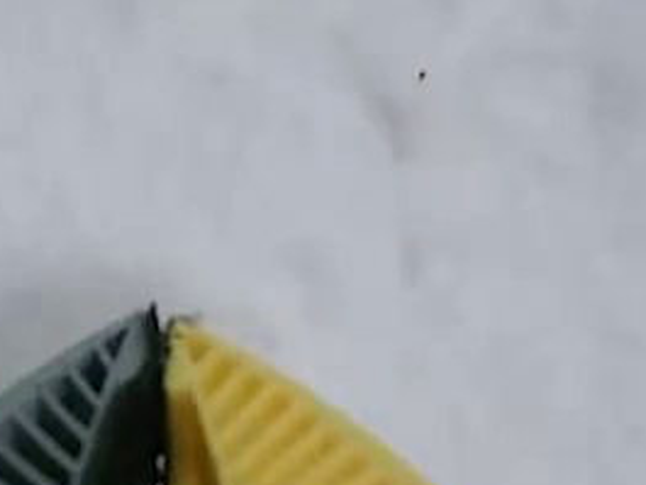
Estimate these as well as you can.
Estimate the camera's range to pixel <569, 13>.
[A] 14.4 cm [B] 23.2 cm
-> A
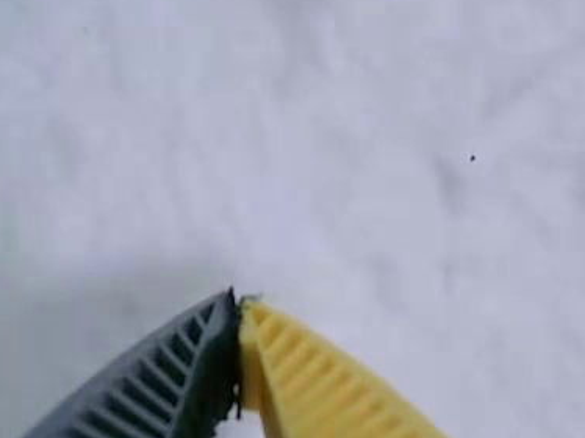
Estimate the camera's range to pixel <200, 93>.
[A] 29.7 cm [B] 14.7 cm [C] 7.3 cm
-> B
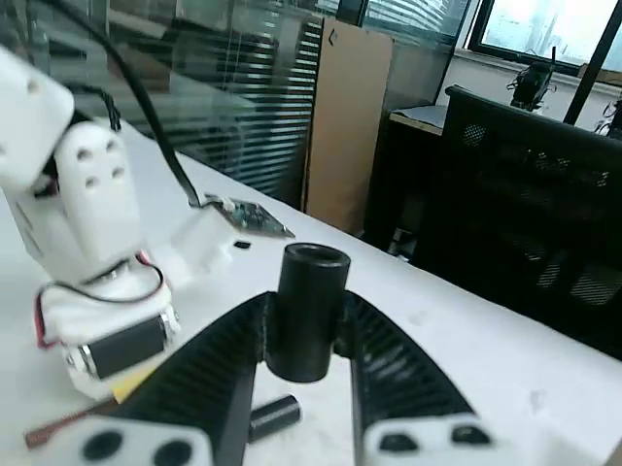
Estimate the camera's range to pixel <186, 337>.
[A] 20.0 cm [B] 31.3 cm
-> B
